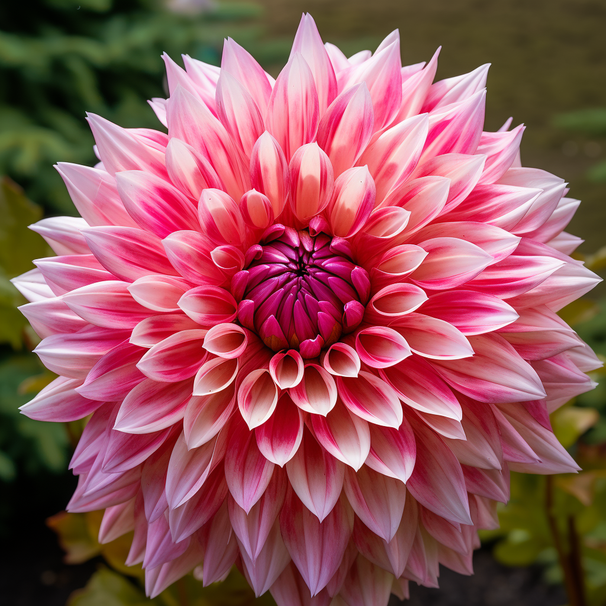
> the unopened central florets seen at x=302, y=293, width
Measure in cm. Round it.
about 4 centimetres
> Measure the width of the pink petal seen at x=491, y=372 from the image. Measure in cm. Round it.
about 2 centimetres
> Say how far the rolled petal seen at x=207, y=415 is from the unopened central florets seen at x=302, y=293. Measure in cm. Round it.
about 5 centimetres
